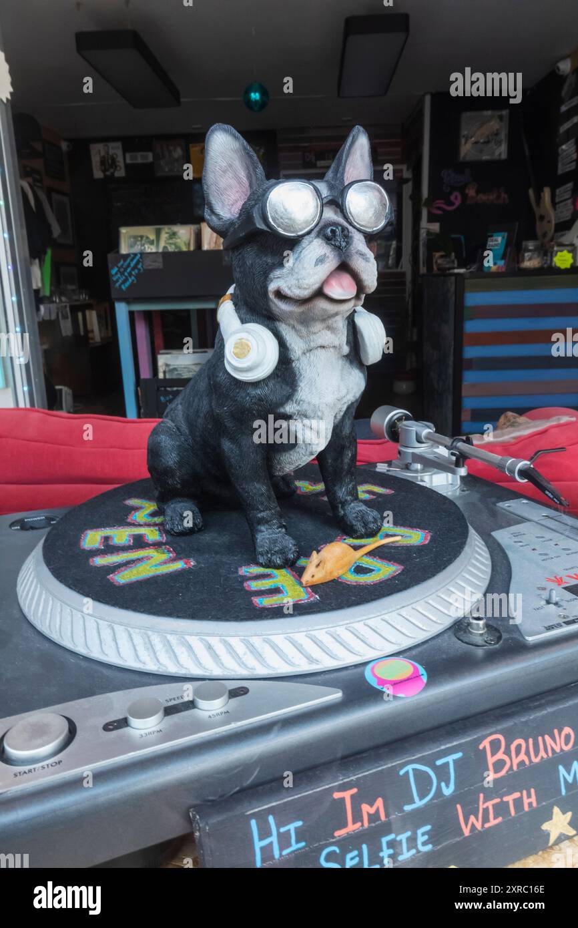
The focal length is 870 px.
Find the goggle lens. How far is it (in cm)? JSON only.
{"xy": [293, 209], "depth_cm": 56.8}
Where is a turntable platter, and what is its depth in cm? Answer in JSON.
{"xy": [245, 599], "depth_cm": 58.8}
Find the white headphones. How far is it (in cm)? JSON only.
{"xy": [265, 347], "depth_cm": 61.1}
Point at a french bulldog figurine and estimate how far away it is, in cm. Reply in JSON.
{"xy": [296, 343], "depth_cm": 63.2}
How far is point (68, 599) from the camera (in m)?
0.594
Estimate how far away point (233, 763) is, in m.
0.489
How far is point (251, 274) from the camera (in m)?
0.616
